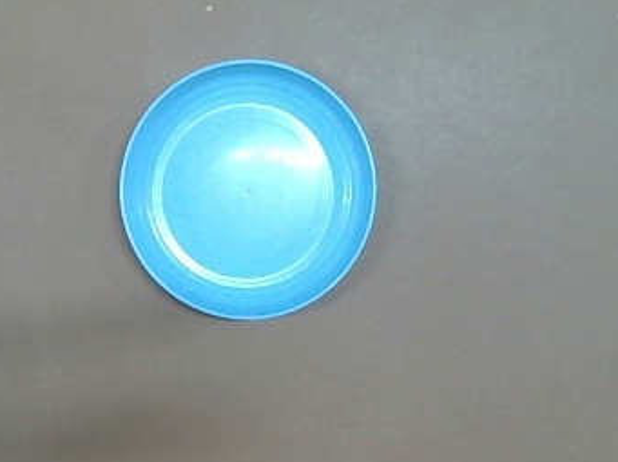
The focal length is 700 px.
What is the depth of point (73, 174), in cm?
56.3
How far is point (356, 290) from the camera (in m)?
0.571
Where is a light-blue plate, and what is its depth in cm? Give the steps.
Position in the image: (247, 174)
Endpoints: (248, 60), (248, 317)
Span in pixels = 317 - 60 = 257 px
True span ≈ 19.7 cm
Distance from the camera = focal length · true span / span in pixels = 700 · 19.7 / 257 = 53.7 cm
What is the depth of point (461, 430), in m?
0.588
